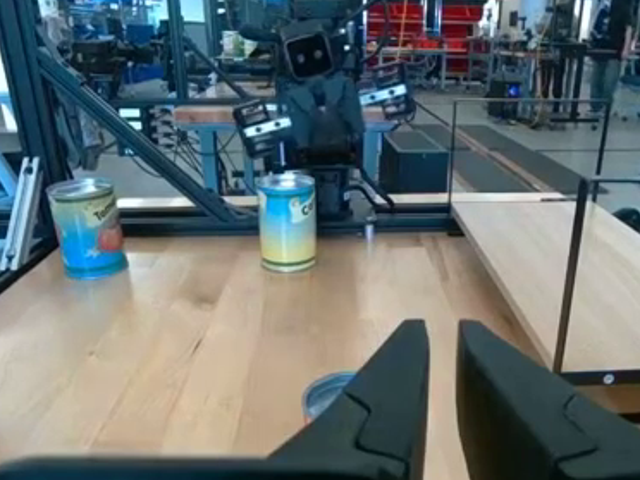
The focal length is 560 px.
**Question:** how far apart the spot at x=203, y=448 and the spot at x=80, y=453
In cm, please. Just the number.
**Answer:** 8.0

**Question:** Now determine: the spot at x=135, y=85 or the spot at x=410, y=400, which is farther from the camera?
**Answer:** spot at x=135, y=85

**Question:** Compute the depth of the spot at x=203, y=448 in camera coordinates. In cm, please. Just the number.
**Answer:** 37.5

